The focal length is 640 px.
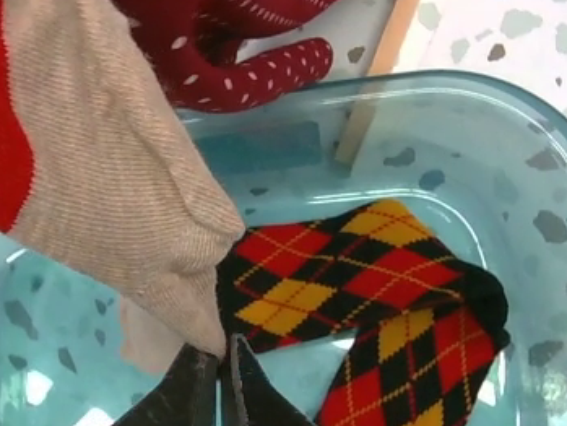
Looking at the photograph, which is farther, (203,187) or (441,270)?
(441,270)

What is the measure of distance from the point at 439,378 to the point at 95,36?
0.289 m

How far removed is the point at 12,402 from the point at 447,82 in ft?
0.982

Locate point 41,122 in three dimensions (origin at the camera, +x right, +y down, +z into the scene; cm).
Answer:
(-3.6, -1.3, 9.3)

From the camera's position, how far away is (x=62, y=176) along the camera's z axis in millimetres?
97

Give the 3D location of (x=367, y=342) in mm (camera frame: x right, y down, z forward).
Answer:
(46, 71, 351)

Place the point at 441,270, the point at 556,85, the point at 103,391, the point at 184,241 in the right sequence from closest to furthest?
the point at 184,241 < the point at 441,270 < the point at 103,391 < the point at 556,85

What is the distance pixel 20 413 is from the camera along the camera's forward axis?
0.361 meters

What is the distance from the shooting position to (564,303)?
1.190ft

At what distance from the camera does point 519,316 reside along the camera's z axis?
362mm

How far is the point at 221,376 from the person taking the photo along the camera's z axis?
117mm

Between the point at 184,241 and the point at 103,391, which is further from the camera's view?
the point at 103,391

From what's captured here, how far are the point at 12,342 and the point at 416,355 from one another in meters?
0.238

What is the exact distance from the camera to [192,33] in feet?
0.645

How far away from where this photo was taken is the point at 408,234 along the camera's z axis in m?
0.348

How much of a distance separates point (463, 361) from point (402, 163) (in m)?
0.118

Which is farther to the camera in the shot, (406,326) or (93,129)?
(406,326)

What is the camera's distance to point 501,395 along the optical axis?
352mm

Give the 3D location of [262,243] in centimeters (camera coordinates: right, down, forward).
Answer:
(-1.3, 1.8, 37.0)

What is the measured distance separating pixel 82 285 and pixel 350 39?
0.223 meters

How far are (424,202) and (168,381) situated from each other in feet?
0.958

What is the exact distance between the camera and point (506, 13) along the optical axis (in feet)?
1.338

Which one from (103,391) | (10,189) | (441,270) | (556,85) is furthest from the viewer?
(556,85)
